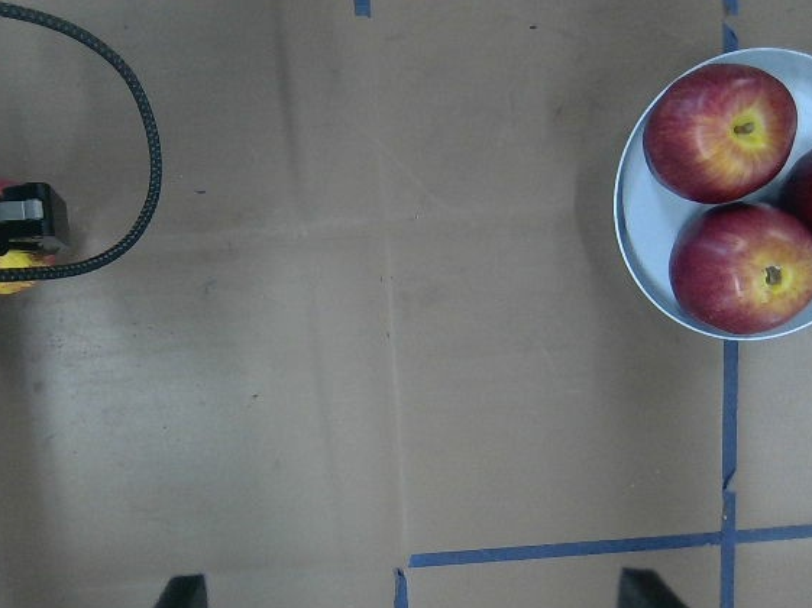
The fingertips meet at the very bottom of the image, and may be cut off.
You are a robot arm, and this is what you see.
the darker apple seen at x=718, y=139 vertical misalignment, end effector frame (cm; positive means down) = -15
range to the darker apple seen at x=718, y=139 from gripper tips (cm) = 33
